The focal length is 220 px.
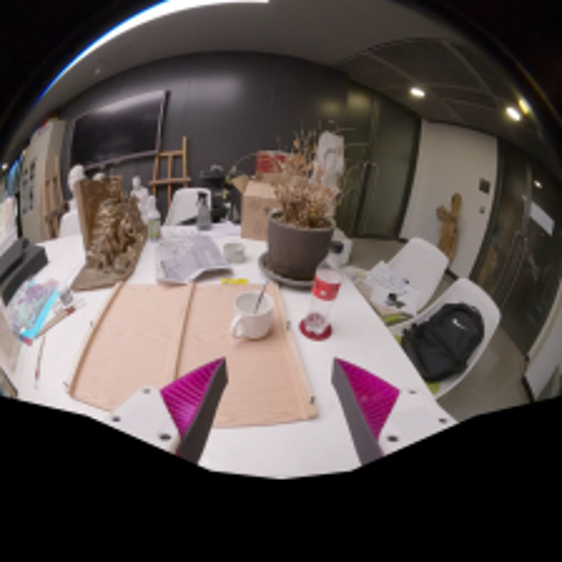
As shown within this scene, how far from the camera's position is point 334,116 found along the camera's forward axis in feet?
7.201

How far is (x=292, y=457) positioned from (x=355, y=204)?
3396 millimetres

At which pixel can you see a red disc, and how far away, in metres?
(317,334), 0.554 metres

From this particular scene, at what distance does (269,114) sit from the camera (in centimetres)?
201.6

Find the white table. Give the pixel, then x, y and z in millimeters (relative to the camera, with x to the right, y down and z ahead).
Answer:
(289, 432), at (13, 277, 326)

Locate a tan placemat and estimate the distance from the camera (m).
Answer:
(196, 344), 0.470 m

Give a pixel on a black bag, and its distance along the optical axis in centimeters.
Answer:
[450,344], 71.0 centimeters

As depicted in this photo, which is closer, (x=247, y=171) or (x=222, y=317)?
(x=222, y=317)

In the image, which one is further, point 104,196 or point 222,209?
point 222,209

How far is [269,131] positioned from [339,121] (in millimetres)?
976

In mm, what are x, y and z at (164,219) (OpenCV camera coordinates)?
(-1456, -743, 2353)

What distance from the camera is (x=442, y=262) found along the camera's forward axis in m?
1.078

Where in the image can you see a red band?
(324, 287)

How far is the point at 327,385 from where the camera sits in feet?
1.399

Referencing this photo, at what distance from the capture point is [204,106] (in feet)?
5.765

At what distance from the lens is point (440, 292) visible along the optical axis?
7.657 ft

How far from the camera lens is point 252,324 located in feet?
1.552

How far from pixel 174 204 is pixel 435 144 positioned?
397.3 centimetres

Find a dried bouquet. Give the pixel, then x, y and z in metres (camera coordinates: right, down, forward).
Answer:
(307, 191), at (0.083, -0.294, 0.691)

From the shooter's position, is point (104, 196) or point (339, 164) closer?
point (104, 196)

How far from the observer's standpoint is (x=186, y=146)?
1.976m

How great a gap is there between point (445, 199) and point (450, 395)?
297.9cm

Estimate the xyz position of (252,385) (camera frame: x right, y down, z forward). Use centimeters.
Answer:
(-6.1, 21.3, 40.5)
